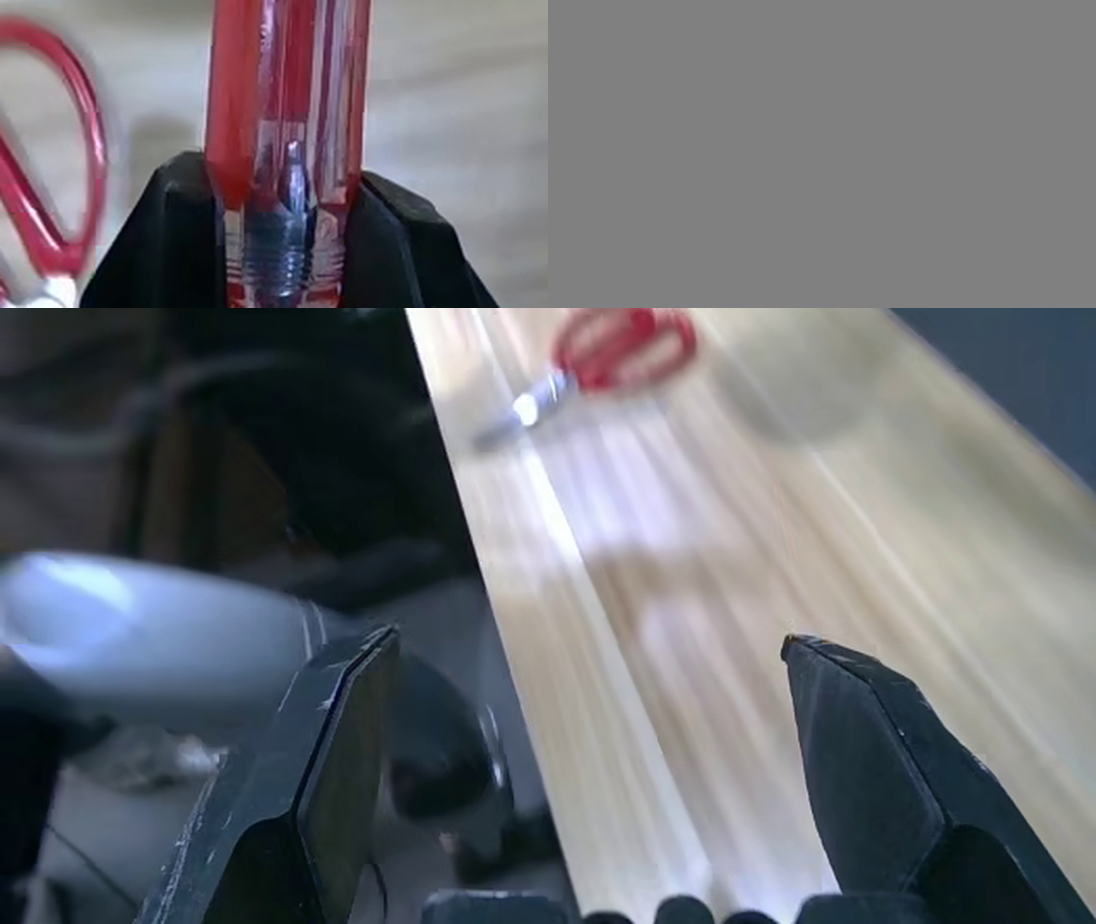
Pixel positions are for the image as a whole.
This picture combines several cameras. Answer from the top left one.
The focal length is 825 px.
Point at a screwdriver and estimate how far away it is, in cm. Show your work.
Pixel: (290, 40)
Endpoints: (212, 61), (365, 69)
Size in pixels = √((365 − 212)² + (69 − 61)²) = 153 px
True size ≈ 2.4 cm
Distance = focal length × true size ÷ size in pixels = 825 × 2.4 ÷ 153 = 12.9 cm
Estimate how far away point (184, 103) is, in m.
0.269
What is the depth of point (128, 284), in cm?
9.9
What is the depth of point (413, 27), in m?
0.276
